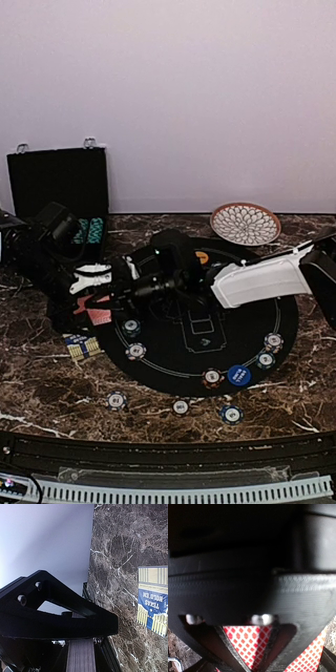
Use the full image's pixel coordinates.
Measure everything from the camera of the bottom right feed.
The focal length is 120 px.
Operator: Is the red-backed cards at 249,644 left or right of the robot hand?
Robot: Left
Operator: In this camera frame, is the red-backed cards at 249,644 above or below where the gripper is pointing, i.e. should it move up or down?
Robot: Up
